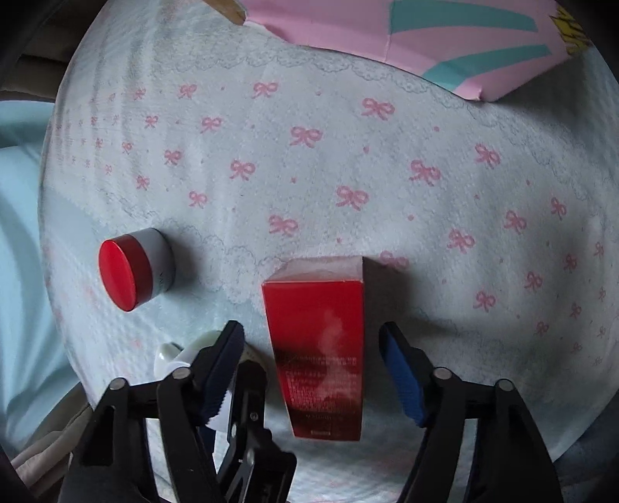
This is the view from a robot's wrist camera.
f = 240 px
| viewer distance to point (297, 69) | 9.6 cm |
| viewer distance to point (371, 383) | 13.8 cm |
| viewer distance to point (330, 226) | 11.9 cm |
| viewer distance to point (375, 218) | 11.2 cm |
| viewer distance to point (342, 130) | 10.2 cm |
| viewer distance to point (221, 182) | 12.6 cm |
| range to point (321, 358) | 9.9 cm |
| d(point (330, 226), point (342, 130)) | 5.0 cm |
